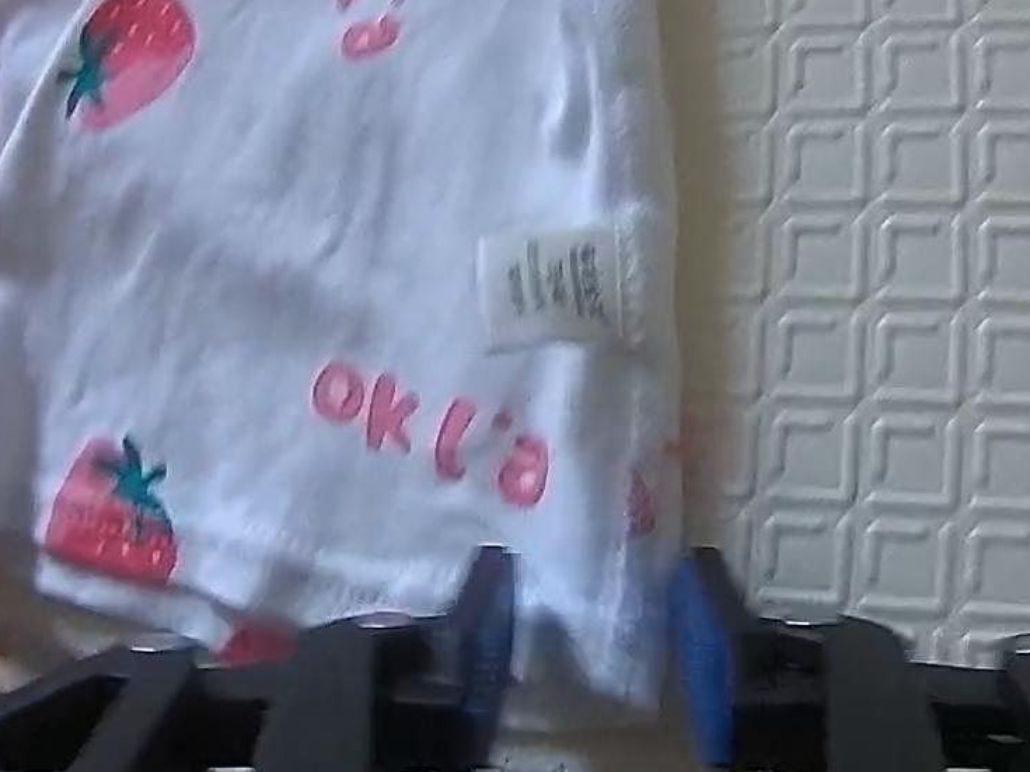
Turned upside down by a half turn, would the image show the white garment at <280, 112> in its left half?
(A) yes
(B) no
B

Starting at the middle of the photo, does the path to the white garment at <280, 112> head towards or away from the left border?
(A) away from
(B) towards
B

